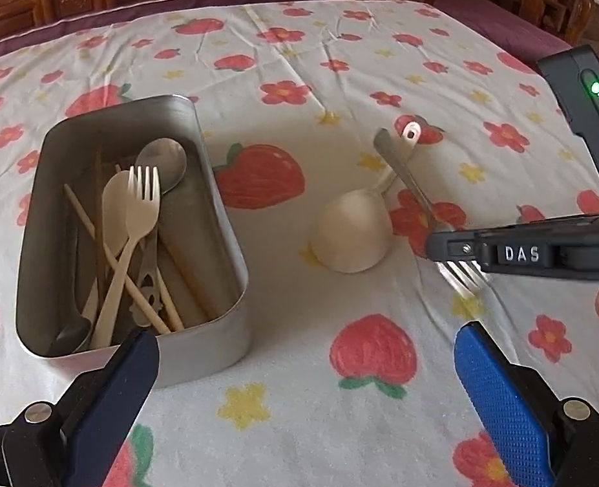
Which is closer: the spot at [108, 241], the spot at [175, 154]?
spot at [108, 241]
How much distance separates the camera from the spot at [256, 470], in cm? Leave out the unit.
17.3
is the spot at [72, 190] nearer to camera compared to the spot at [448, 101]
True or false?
True
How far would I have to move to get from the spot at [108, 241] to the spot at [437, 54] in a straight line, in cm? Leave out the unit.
50.4
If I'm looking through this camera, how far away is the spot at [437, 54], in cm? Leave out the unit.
51.1
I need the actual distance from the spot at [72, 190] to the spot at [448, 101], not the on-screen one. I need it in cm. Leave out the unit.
39.8
